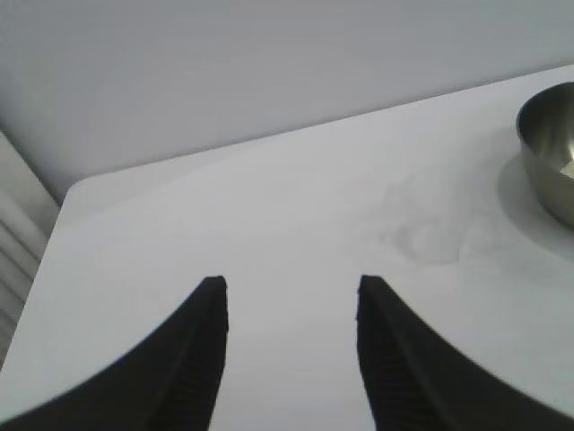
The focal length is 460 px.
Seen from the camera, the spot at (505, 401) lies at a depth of 3 inches.
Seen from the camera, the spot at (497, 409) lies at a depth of 3 inches.
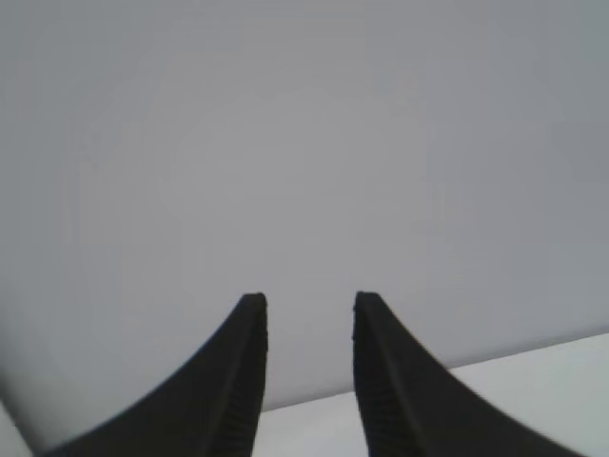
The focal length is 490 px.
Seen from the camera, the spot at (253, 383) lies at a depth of 4 inches.
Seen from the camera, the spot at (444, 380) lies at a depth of 3 inches.
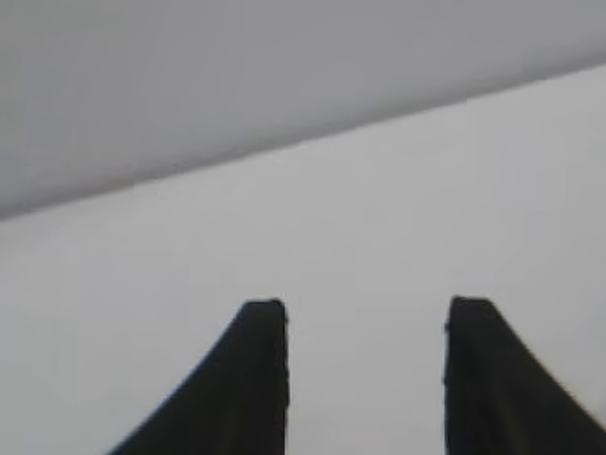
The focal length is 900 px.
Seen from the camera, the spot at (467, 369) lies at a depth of 4 inches.
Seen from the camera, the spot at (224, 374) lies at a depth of 4 inches.
